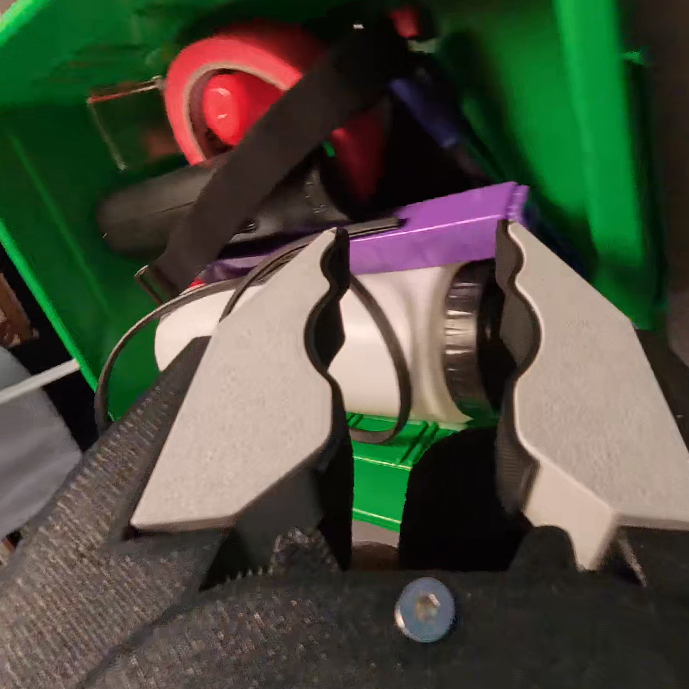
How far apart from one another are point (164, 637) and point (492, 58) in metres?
0.20

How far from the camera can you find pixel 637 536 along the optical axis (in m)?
0.06

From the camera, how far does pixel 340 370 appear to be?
21.4 centimetres

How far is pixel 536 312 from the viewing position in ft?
0.30

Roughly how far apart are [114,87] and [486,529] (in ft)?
0.92

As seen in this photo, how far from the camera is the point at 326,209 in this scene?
18.8cm

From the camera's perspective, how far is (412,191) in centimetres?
21.4

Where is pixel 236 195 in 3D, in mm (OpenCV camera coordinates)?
(-41, -61, 196)

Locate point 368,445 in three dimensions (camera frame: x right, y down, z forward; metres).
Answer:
(0.015, 0.046, 0.238)

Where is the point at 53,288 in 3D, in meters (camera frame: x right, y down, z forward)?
(-0.152, -0.034, 0.289)

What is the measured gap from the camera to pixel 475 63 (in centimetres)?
17.5

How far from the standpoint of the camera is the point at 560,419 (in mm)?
72

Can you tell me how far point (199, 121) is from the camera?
224 mm

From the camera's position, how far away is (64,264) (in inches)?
11.49
